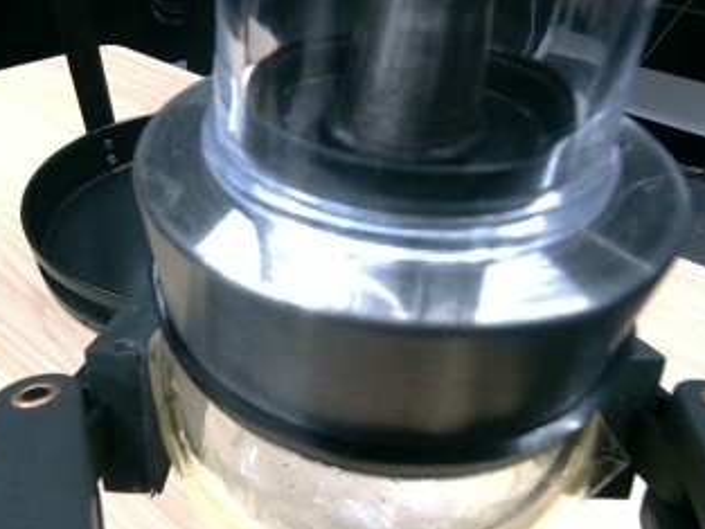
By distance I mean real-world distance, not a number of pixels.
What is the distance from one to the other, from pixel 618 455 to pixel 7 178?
45.2 centimetres

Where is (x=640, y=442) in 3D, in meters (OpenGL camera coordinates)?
(0.042, -0.026, -0.076)

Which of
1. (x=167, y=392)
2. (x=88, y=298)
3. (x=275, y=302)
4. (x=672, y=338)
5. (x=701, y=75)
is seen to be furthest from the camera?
(x=701, y=75)

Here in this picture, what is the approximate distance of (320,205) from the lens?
5.4 cm

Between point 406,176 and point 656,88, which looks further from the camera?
point 656,88

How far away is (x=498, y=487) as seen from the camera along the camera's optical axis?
2.60 inches

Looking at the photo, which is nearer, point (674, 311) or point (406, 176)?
point (406, 176)

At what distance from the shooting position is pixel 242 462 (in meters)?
0.066

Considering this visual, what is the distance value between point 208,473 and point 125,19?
165.7cm

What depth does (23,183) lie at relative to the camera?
374 mm

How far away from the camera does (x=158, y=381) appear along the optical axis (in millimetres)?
71

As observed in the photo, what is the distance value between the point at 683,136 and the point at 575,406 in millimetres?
2157

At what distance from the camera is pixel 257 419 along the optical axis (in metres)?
0.058

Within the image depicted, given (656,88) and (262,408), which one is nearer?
(262,408)

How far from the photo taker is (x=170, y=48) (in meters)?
1.556

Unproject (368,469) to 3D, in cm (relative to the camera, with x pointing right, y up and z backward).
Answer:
(0.2, -2.4, -5.6)

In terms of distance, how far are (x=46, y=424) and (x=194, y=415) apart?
0.019 m

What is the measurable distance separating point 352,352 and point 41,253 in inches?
11.05

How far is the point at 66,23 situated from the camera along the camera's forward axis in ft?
1.044

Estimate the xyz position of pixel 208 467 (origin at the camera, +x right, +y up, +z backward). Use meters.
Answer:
(-0.021, -0.030, -0.070)

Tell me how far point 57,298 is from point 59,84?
1.182 feet

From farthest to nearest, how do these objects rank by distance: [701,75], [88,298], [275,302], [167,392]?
1. [701,75]
2. [88,298]
3. [167,392]
4. [275,302]

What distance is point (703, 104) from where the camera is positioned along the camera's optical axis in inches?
63.36
